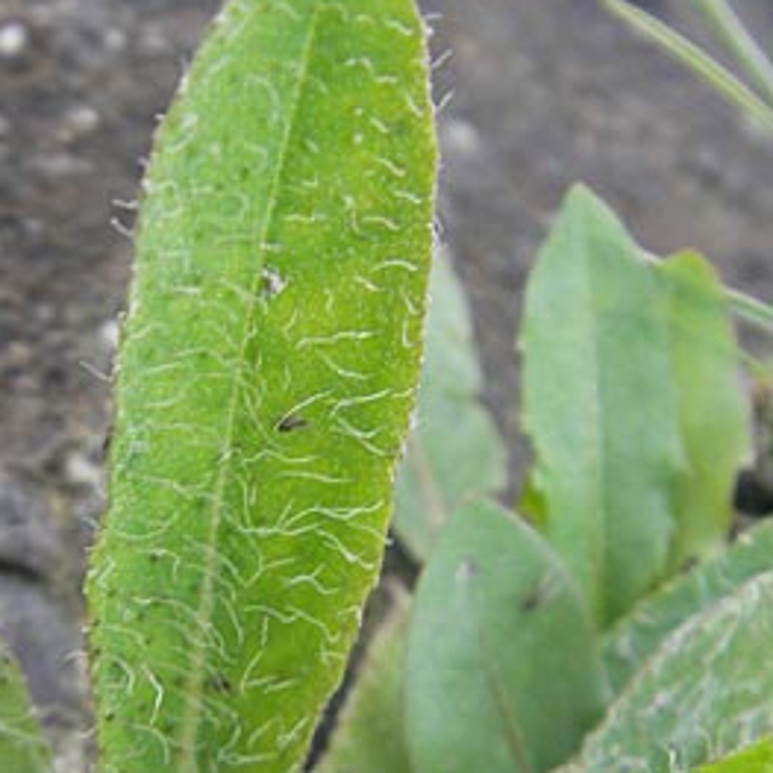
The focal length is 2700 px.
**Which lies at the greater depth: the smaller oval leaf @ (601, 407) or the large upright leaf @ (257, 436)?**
smaller oval leaf

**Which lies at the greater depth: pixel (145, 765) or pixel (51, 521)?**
pixel (51, 521)

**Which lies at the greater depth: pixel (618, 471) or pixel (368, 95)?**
pixel (618, 471)

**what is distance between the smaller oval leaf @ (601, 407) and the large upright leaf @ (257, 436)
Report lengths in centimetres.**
5.1

